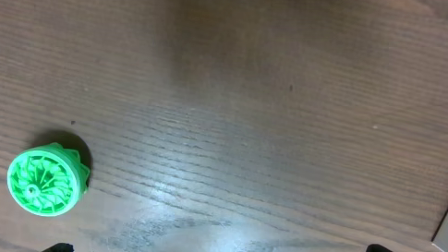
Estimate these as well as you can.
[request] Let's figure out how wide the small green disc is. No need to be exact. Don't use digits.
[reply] fifty-five millimetres
